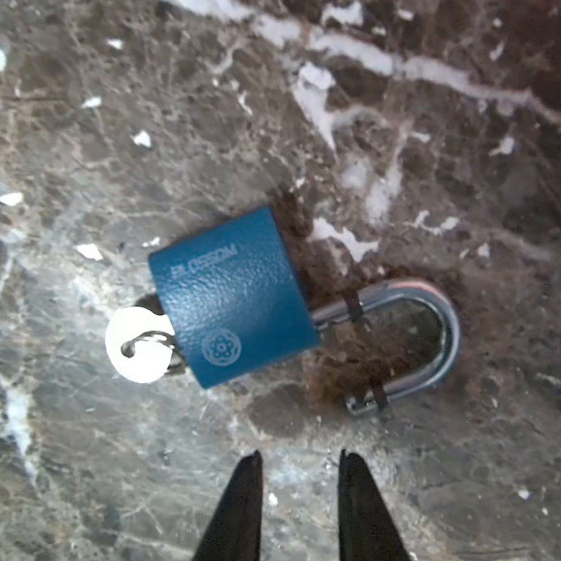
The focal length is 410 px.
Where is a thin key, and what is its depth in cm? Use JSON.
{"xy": [140, 334], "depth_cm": 11.2}
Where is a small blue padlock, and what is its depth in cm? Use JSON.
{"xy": [238, 322], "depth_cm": 10.4}
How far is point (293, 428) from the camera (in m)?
0.123
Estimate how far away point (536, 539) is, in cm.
12.4
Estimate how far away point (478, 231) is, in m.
0.114
